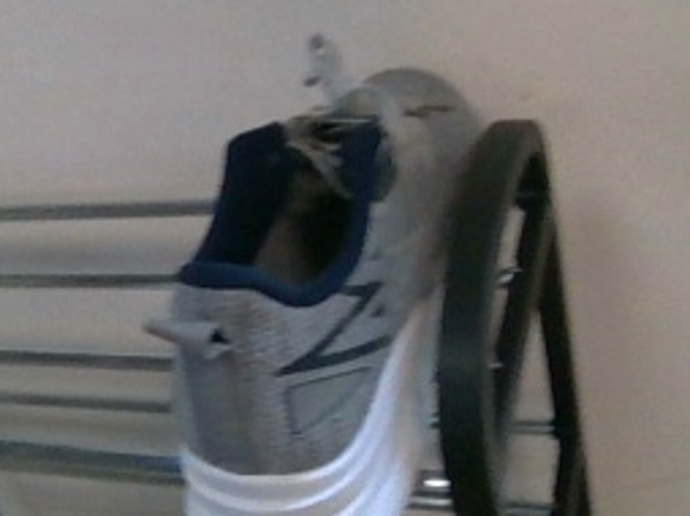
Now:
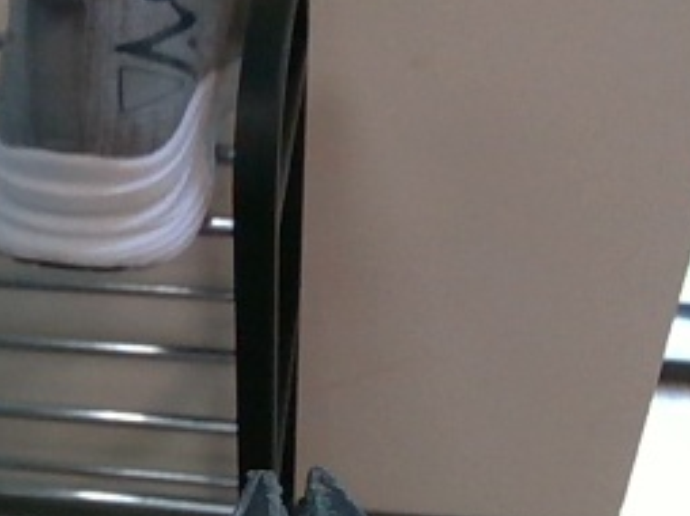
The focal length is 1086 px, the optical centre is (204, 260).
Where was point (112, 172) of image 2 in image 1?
[295, 487]
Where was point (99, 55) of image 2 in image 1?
[260, 385]
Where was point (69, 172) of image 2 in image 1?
[251, 488]
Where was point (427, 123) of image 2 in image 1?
out of view
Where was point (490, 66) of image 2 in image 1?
out of view
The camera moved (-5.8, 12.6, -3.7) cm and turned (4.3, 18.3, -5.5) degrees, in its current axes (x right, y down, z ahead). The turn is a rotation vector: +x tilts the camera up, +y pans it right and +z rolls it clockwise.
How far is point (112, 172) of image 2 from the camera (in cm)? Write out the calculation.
Same point in image 1: (295, 487)
Lens distortion: small
Corrected for the turn = (295, 487) rotated by (-4.3, -18.3, 5.5) degrees = (-86, 573)
Shift in y = 573 - 172 = 401 px
Pixels from centre = 573 - 260 = 313 px
Depth = (focal length · move down - pixels from centre · move ahead) / shift = (1086 · 12.6 - 313 · (-3.7)) / 401 = (13683.6 - (-1158.1)) / 401 = 14841.7 / 401 = 37.0 cm
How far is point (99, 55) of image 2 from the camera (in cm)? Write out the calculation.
Same point in image 1: (260, 385)
Lens distortion: small
Corrected for the turn = (260, 385) rotated by (-4.3, -18.3, 5.5) degrees = (-112, 463)
Shift in y = 463 - 55 = 408 px
Pixels from centre = 463 - 260 = 203 px
Depth = (focal length · move down - pixels from centre · move ahead) / shift = (1086 · 12.6 - 203 · (-3.7)) / 408 = (13683.6 - (-751.1)) / 408 = 14434.7 / 408 = 35.4 cm
